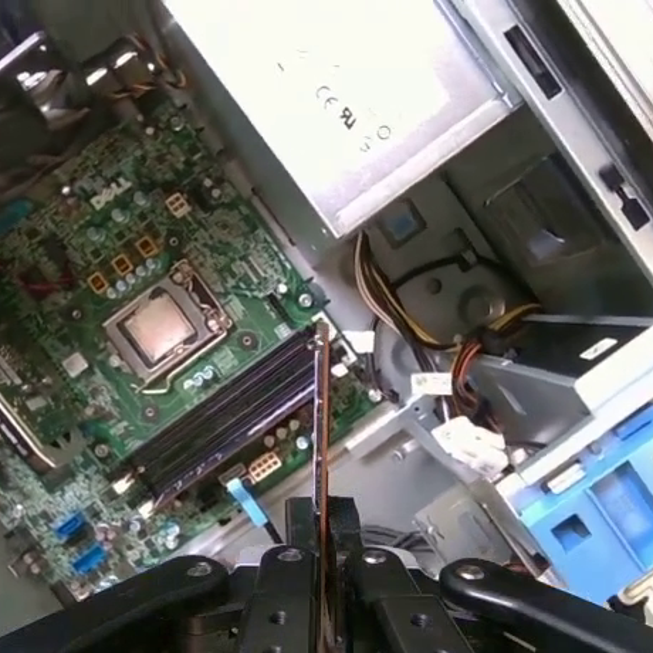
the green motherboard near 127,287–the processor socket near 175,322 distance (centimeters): 3.7
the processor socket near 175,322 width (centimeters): 6.7
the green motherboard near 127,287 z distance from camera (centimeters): 34.3
